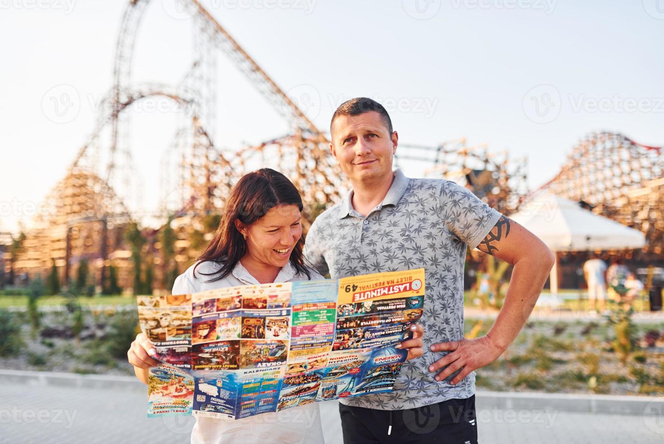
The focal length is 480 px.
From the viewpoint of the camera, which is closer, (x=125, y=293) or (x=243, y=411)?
(x=243, y=411)

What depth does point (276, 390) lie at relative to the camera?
1.53 metres

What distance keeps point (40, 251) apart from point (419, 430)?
854 inches

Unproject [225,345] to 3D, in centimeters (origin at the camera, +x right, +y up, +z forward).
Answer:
(-32, -37, 144)

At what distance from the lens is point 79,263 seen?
1269 centimetres

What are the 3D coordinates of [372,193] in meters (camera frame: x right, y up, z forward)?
(0.17, 0.12, 2.07)

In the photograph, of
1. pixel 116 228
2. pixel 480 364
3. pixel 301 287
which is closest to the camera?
pixel 301 287

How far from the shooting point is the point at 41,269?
1884 cm

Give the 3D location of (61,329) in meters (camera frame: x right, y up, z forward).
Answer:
(-5.03, -1.99, 8.90)

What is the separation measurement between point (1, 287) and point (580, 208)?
60.1ft

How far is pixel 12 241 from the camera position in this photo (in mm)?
12180

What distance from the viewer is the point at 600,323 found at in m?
8.55

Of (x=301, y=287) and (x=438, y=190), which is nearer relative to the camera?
(x=301, y=287)

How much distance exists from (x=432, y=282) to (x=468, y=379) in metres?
0.42

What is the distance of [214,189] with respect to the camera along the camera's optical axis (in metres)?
15.6

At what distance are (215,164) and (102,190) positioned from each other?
5.98 m

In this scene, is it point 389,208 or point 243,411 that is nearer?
point 243,411

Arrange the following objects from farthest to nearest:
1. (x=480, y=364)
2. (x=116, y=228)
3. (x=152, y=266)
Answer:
(x=116, y=228) → (x=152, y=266) → (x=480, y=364)

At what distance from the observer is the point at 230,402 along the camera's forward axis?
148 cm

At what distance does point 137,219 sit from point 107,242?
7.89m

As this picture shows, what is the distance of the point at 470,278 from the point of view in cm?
1736

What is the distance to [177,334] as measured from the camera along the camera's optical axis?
138 centimetres

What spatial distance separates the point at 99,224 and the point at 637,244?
18.1m
